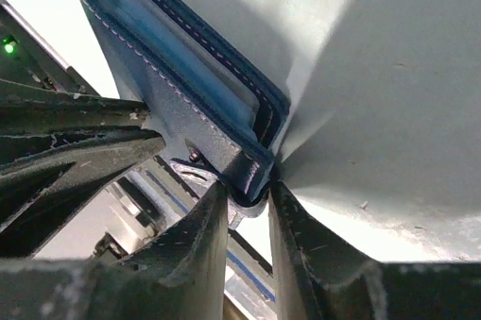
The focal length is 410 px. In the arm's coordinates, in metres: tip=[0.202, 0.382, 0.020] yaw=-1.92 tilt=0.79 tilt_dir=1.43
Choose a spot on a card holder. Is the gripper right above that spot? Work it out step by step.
Card holder: at (217, 105)
Spot straight below the gripper: (263, 173)
Error right in the picture ≈ -0.006 m
Error up in the picture ≈ 0.053 m
Picture right, in the arm's axes = (cos(yaw), sin(yaw)) = (cos(-1.92), sin(-1.92)) = (-0.342, -0.940)
Picture up, in the arm's axes = (-sin(yaw), cos(yaw)) = (0.940, -0.342)
Move = error right × picture right + error up × picture up = -0.006 × (-0.342, -0.940) + 0.053 × (0.940, -0.342) = (0.052, -0.012) m
New position = tip + move = (0.202, 0.382) + (0.052, -0.012) = (0.254, 0.370) m
Length of the move = √(0.052² + (-0.012)²) = 0.053 m
Lined up (within 0.02 m)? 0.053 ≥ 0.02, so no
